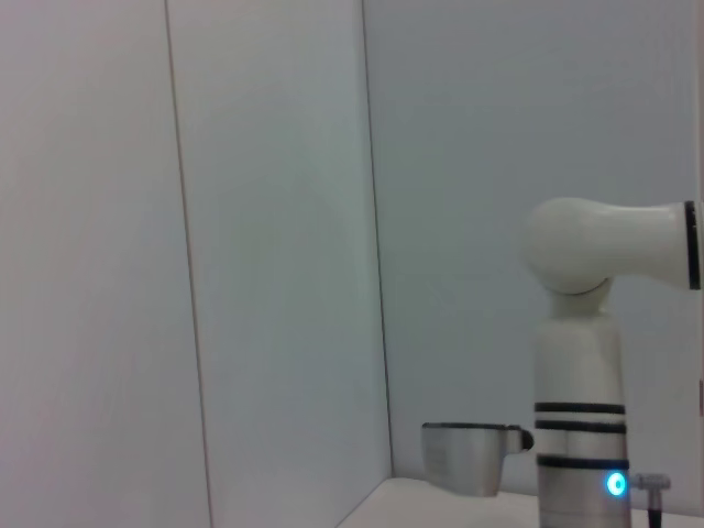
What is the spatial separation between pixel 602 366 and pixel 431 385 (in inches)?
15.86

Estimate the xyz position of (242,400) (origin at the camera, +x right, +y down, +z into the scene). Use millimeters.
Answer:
(-98, 129, 646)

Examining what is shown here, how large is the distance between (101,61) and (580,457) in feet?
1.538

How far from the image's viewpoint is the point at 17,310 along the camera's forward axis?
431 millimetres

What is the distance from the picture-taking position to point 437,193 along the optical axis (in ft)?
2.848

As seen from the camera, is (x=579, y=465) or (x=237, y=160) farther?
(x=237, y=160)

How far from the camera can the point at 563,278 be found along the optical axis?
0.532 m

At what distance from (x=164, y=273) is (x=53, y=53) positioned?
18.3 cm

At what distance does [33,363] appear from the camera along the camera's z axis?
44.1 cm

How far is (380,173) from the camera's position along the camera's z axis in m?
0.890

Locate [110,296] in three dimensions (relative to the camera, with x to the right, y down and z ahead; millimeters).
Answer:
(-173, 22, 499)

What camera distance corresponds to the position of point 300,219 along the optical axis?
73.7 cm

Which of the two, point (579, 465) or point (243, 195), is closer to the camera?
point (579, 465)

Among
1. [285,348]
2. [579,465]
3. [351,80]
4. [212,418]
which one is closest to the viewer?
[579,465]

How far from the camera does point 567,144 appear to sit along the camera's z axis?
79.8 centimetres

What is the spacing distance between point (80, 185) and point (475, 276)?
0.535m

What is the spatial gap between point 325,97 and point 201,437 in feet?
1.341

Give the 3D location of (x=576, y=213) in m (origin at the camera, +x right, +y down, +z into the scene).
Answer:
(0.178, -0.041, 0.517)

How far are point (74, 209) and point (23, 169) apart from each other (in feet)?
0.149

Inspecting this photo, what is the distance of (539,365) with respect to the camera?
1.841 feet

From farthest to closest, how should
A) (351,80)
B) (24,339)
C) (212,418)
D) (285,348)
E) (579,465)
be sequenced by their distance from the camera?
(351,80), (285,348), (212,418), (579,465), (24,339)

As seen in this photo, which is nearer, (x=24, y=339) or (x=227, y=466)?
(x=24, y=339)

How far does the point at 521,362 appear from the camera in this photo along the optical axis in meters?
0.867
